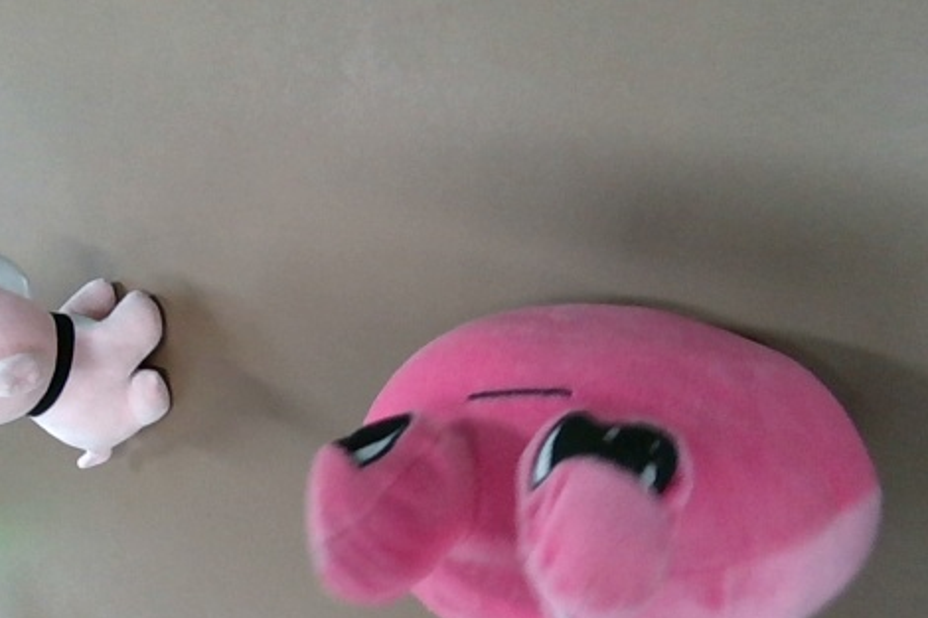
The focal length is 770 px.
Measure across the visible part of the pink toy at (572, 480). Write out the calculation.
True span ≈ 17.8 cm
Endpoints: (376, 401), (839, 588)
Span in pixels = sqrt((839 - 376)^2 + (588 - 401)^2) = 499 px
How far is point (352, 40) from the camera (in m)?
0.398
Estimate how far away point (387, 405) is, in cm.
31.3
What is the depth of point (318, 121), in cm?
42.3
